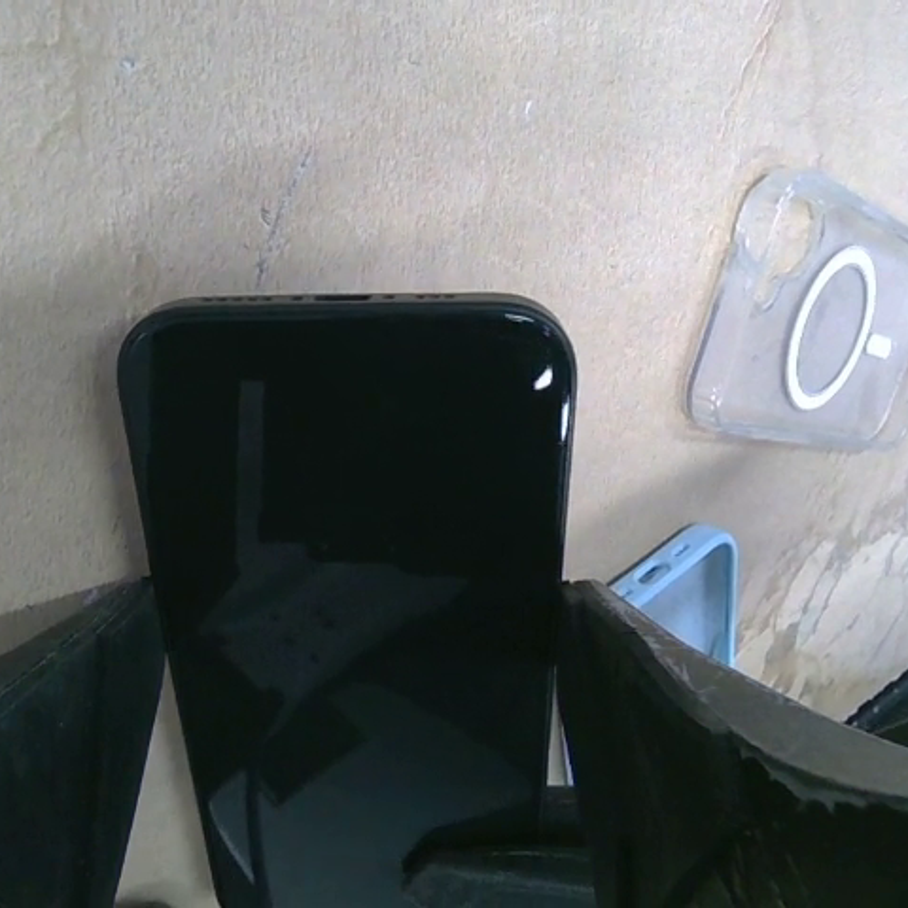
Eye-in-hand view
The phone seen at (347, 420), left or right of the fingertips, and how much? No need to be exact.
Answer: Left 2 mm
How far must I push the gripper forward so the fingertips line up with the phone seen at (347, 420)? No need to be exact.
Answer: Around 11 mm
